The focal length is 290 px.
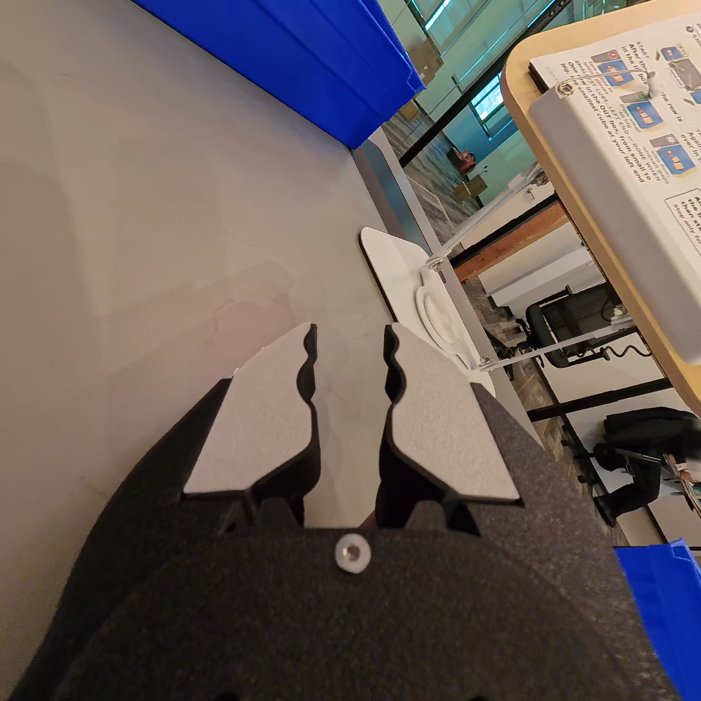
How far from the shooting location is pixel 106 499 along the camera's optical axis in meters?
0.094

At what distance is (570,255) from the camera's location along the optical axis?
3.110 meters

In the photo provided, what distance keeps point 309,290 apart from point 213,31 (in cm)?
22.2

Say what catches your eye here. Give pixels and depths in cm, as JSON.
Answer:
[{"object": "grey table", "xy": [152, 227], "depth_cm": 14.4}, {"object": "instruction sheet", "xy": [625, 133], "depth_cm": 22.0}, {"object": "blue bin", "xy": [303, 57], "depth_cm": 26.5}]

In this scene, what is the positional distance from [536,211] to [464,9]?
5492 mm

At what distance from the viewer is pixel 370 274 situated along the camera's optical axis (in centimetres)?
28.2

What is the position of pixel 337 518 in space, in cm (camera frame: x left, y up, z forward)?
(0.6, -8.5, 14.9)

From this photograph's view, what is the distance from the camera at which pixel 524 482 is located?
0.065 m

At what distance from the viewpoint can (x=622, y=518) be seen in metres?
3.592

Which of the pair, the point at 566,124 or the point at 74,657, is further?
the point at 566,124

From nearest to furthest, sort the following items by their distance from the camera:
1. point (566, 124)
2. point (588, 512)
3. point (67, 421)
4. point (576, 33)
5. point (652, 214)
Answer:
1. point (588, 512)
2. point (67, 421)
3. point (652, 214)
4. point (566, 124)
5. point (576, 33)

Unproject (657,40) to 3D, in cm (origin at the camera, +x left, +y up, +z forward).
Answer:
(-25.0, 25.3, 24.0)

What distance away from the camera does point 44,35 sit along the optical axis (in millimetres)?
146

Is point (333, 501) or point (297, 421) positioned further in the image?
point (333, 501)

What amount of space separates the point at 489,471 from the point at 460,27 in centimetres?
716.8

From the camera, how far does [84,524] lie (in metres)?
0.089

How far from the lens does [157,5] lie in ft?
0.680

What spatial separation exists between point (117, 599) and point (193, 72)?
310 millimetres
